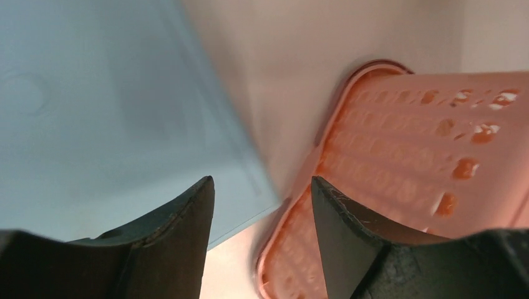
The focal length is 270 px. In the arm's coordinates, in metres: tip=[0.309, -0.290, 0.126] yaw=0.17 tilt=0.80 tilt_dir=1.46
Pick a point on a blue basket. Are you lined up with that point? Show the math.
Blue basket: pixel (93, 93)
Where the gripper would land if lowered straight down: (230, 155)
Offset right in the picture ≈ -0.113 m
Offset up in the picture ≈ 0.057 m
Picture right, in the arm's axes = (cos(yaw), sin(yaw)) = (cos(0.17), sin(0.17)) = (0.986, 0.169)
Picture up, in the arm's axes = (-sin(yaw), cos(yaw)) = (-0.169, 0.986)
Move = offset right · picture right + offset up · picture up = -0.113 · (0.986, 0.169) + 0.057 · (-0.169, 0.986) = (-0.121, 0.037) m
Target = tip + move = (0.309, -0.290) + (-0.121, 0.037) = (0.188, -0.253) m
Distance to move = √((-0.121)² + 0.037²) = 0.127 m
Lined up (within 0.02 m)? 0.127 ≥ 0.02, so no
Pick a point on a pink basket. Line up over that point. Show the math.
Pink basket: pixel (424, 137)
Where the gripper would land if lowered straight down: (230, 155)
Offset right in the picture ≈ 0.106 m
Offset up in the picture ≈ 0.023 m
Picture right, in the arm's axes = (cos(yaw), sin(yaw)) = (cos(0.17), sin(0.17)) = (0.986, 0.169)
Picture up, in the arm's axes = (-sin(yaw), cos(yaw)) = (-0.169, 0.986)
Move = offset right · picture right + offset up · picture up = 0.106 · (0.986, 0.169) + 0.023 · (-0.169, 0.986) = (0.101, 0.041) m
Target = tip + move = (0.309, -0.290) + (0.101, 0.041) = (0.410, -0.249) m
Distance to move = √(0.101² + 0.041²) = 0.109 m
Lined up before moving (within 0.02 m)? 0.109 ≥ 0.02, so no
